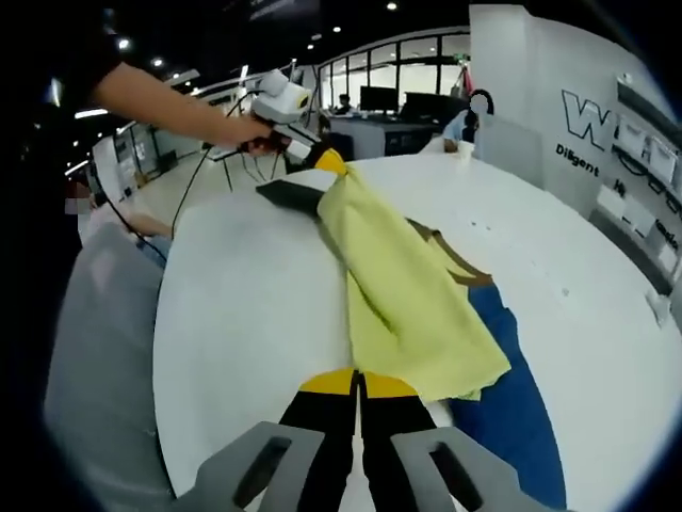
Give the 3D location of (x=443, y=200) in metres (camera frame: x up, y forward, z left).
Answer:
(0.153, 0.479, -0.211)

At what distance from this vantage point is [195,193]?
2695mm

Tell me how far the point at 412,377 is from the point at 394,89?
3.217 metres

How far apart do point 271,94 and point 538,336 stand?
1.611 ft

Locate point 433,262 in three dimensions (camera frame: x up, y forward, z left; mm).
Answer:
(4, 255, -94)

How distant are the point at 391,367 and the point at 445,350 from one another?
5.6cm

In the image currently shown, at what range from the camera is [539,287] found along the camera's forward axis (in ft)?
0.881

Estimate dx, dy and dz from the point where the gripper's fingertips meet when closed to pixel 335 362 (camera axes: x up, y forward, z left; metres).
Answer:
(-0.039, 0.080, 0.029)

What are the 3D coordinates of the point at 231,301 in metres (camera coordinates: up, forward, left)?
(-0.047, 0.267, 0.161)

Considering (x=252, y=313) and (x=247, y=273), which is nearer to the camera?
(x=252, y=313)

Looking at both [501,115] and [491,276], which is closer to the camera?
[491,276]

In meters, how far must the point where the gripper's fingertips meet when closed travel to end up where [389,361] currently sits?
0.082

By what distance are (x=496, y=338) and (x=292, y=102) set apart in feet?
1.335

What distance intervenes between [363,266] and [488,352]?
0.569 feet

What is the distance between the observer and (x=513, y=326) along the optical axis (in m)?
0.215

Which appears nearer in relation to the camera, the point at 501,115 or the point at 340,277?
the point at 340,277

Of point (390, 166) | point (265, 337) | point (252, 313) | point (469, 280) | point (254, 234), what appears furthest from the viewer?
point (390, 166)

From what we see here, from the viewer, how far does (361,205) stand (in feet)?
1.024

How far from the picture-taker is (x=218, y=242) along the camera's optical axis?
373 mm

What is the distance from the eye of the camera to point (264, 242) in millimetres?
362

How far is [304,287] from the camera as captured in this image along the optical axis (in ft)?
0.933

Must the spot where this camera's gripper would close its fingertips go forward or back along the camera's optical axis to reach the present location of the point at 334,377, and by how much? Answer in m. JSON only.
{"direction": "back", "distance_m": 0.032}

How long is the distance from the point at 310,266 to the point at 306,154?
16.6 cm

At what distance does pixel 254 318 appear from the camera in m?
0.248

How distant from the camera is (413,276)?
0.256 m

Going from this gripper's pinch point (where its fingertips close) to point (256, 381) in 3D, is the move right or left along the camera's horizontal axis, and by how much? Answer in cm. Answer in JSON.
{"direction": "left", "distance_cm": 10.8}

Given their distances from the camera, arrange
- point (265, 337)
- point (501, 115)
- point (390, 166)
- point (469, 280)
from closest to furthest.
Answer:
point (265, 337) < point (469, 280) < point (390, 166) < point (501, 115)
